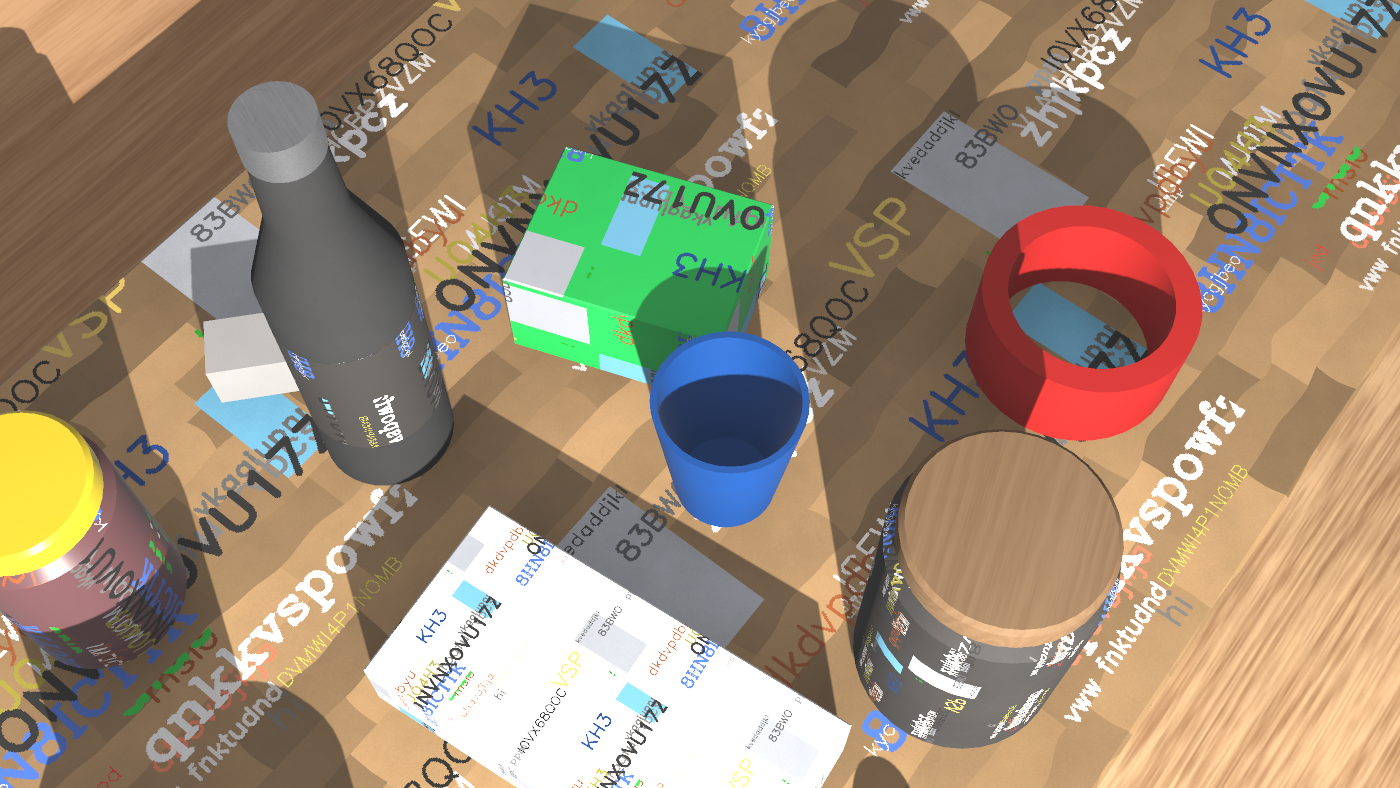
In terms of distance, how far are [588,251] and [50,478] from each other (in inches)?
9.71

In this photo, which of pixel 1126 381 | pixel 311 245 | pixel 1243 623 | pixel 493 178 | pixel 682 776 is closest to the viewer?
pixel 311 245

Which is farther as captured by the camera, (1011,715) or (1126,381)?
(1126,381)

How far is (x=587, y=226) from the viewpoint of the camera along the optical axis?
0.70 metres

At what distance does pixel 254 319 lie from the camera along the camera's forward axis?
71.5cm

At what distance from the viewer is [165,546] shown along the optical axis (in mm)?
653

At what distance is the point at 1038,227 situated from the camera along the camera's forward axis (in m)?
0.72

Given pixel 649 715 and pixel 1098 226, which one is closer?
pixel 649 715

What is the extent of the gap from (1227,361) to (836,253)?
0.20 meters

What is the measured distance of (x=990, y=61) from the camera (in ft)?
2.71

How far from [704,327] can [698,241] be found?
4.5 cm

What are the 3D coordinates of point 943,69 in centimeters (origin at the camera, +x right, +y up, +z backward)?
(13.0, 17.3, -82.3)

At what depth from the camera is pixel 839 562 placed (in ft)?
2.27

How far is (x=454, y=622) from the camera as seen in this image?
63.5 cm

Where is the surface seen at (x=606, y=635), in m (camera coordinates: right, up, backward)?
(-0.038, -0.099, -0.633)

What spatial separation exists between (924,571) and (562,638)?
16.7cm

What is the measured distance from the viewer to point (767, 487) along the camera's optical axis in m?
0.66
